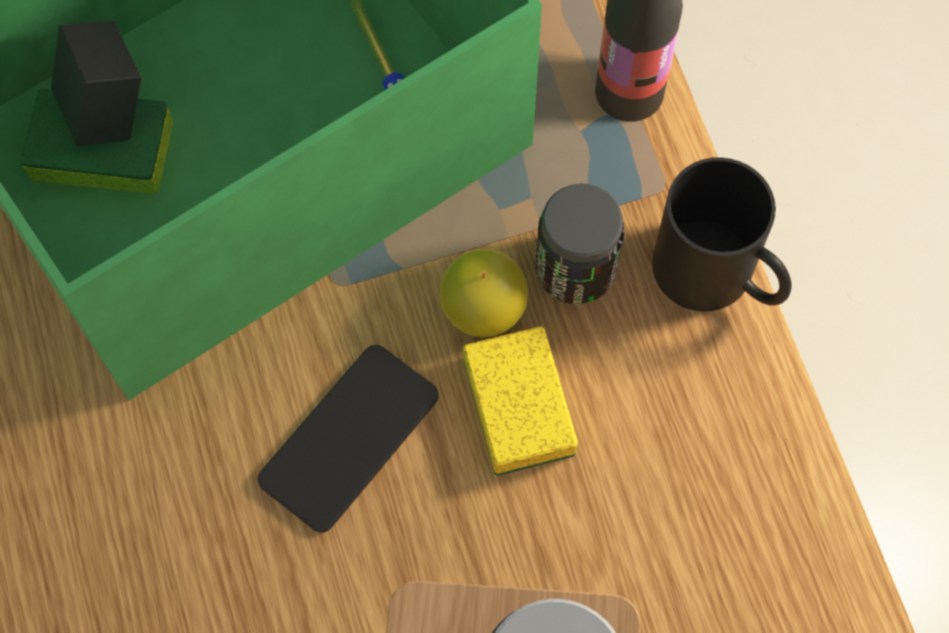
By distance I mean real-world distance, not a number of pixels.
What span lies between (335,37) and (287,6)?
5.4cm

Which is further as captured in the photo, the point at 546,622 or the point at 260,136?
the point at 260,136

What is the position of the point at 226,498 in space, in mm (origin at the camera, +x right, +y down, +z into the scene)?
(-194, 143, 1281)

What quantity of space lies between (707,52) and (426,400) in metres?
1.02

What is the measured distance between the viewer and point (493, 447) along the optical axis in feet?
4.14

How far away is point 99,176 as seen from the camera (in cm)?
135.3

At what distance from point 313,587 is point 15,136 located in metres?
0.47

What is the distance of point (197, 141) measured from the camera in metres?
1.39

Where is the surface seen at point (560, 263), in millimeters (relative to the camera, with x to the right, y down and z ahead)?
(67, -41, 1270)

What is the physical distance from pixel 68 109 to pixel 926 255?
1164 millimetres

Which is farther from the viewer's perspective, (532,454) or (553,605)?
(532,454)

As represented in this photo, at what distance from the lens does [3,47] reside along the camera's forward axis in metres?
1.34

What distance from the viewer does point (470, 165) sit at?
4.421ft

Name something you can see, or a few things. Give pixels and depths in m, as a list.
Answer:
- sponge (519,401): 1.277 m
- phone (348,438): 1.290 m

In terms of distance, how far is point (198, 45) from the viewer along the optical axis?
142.7 centimetres

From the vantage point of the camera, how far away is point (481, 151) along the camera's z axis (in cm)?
133.9

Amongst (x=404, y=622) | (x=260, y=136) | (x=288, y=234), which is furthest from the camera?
(x=260, y=136)

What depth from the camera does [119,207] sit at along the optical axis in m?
1.37
